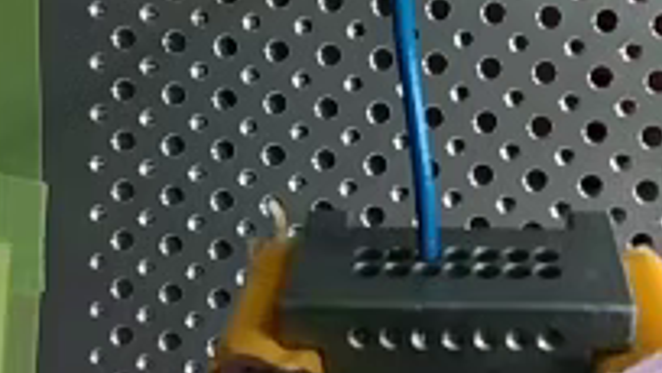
what depth is point (322,205) at
Options: 38.1 cm | 62.9 cm
=> 38.1 cm
Distance of point (173,17) from the lens?
Options: 67.5 cm | 37.4 cm
=> 37.4 cm
How far away does point (141,150) sit from the point where this was shot?
Options: 18.6 cm | 39.0 cm
=> 39.0 cm
